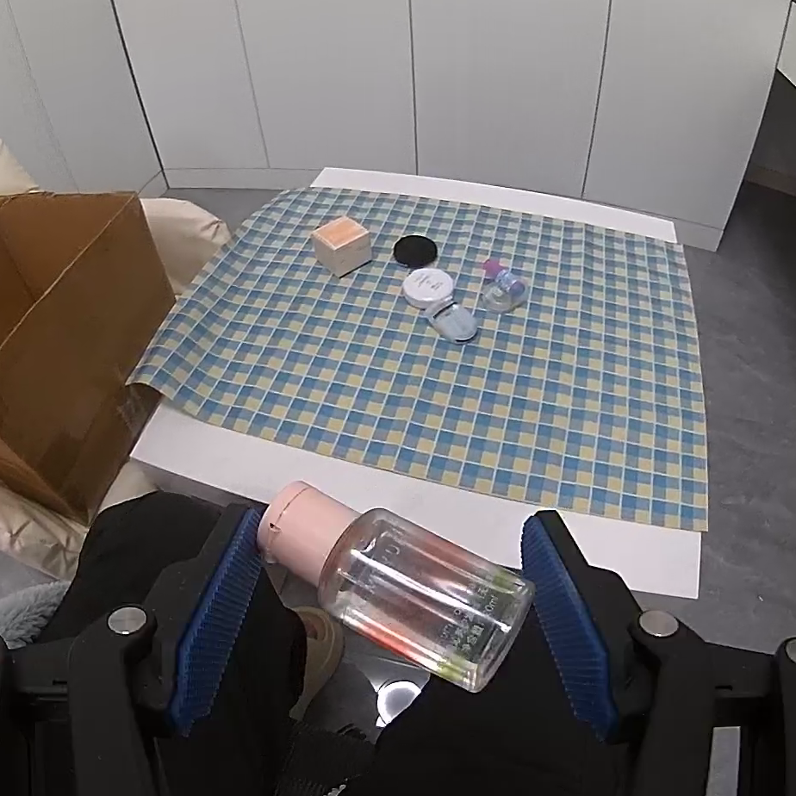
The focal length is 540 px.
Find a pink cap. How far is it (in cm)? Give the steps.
Pixel: (305, 523)
Edges: (283, 565), (323, 493)
Apparent size = √((323 − 283)² + (565 − 493)²) = 82 px
Physical size ≈ 1.8 cm
Depth = focal length × physical size ÷ apparent size = 540 × 1.8 ÷ 82 = 11.9 cm
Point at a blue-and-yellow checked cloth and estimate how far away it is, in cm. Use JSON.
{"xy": [573, 402], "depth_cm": 51.3}
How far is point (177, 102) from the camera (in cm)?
143.7
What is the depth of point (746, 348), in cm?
114.9
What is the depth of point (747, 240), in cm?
141.8
